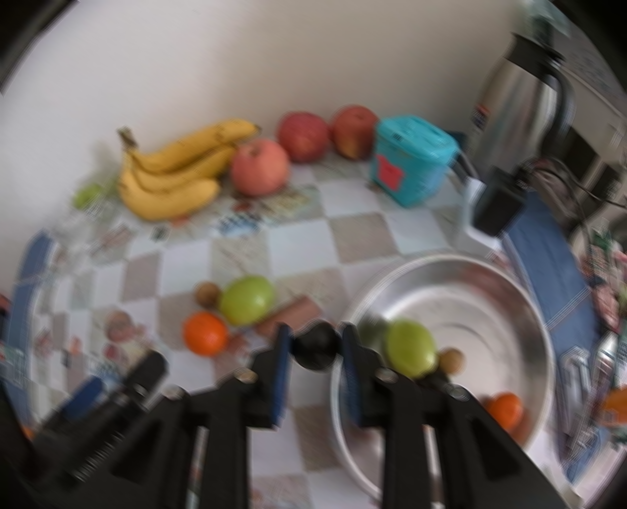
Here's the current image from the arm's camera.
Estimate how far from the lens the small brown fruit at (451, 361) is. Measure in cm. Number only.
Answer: 16.4
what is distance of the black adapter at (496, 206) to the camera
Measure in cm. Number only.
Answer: 17.7
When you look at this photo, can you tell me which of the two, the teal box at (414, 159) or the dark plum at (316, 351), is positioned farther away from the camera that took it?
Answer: teal box
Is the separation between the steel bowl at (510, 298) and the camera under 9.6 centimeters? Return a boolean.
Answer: False
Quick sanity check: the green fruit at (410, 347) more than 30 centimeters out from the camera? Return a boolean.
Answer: False
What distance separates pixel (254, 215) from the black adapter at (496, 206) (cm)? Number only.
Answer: 26.1
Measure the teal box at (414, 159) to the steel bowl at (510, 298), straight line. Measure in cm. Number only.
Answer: 17.3
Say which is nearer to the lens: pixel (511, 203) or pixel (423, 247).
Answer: pixel (511, 203)
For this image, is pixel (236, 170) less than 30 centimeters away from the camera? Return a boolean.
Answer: True
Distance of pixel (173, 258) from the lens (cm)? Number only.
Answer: 24.3
